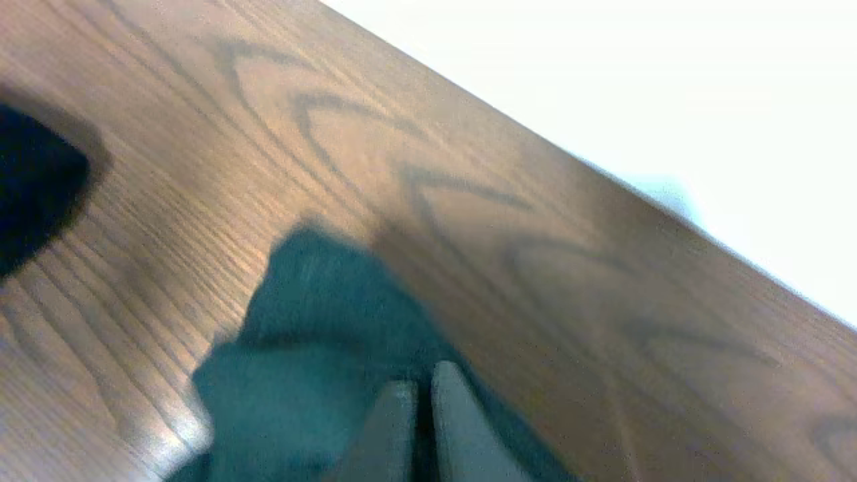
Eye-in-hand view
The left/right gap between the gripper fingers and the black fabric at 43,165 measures 0.252 m left.
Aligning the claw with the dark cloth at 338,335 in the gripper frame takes 0.058 m left and 0.107 m down.
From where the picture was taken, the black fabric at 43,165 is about 0.283 m away.
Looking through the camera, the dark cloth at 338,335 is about 0.289 m away.
